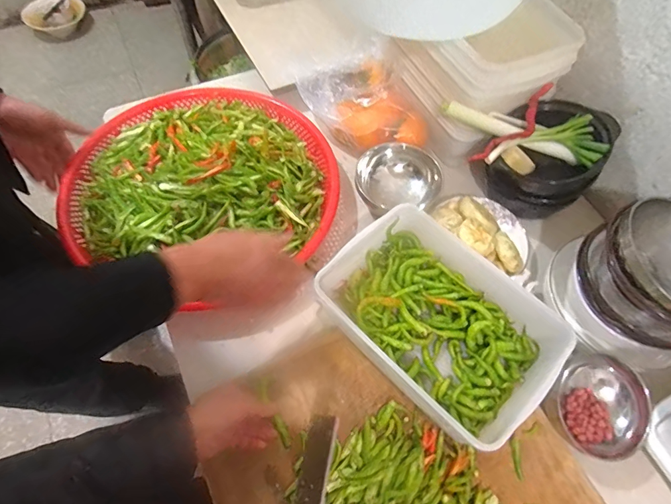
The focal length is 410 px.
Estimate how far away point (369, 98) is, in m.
0.781
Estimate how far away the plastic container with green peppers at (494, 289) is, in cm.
60.1
